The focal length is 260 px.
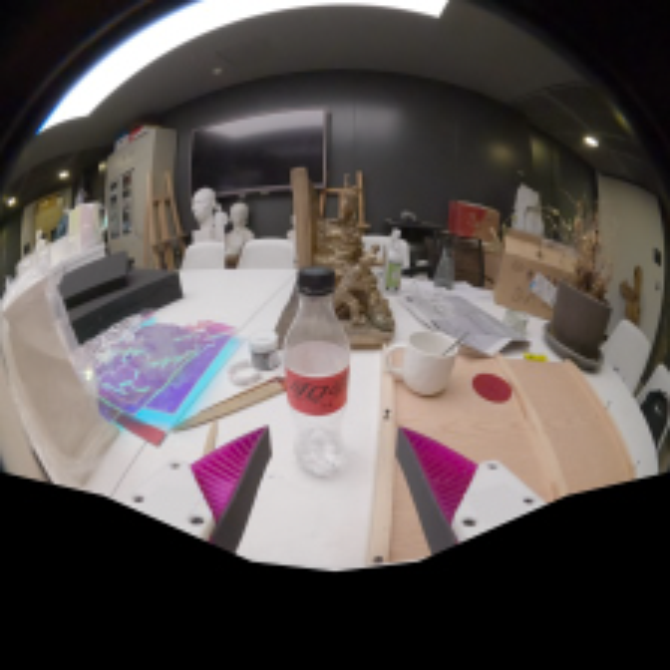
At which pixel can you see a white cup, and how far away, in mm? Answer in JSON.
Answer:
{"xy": [429, 363], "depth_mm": 383}

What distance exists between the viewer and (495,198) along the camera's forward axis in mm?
2051

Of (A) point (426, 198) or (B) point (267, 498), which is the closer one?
(B) point (267, 498)

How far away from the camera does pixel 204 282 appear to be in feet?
3.313

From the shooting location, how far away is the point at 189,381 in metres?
0.377

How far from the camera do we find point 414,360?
398 millimetres

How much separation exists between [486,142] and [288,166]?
2063mm

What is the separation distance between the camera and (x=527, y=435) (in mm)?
319

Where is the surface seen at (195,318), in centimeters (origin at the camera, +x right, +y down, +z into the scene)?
(-41.2, -4.4, 68.7)

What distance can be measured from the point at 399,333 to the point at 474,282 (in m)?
1.682

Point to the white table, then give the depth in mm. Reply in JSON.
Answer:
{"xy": [315, 509], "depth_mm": 247}

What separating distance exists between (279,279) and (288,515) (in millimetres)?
912

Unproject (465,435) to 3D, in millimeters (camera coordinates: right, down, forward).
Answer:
(195, 154, 340)

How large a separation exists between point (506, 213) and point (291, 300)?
8.669ft

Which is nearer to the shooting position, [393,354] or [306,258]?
[393,354]

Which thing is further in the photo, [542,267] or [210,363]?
[542,267]

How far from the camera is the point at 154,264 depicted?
2070 millimetres

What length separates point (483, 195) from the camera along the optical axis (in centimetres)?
205.9

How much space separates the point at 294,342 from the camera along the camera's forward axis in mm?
212
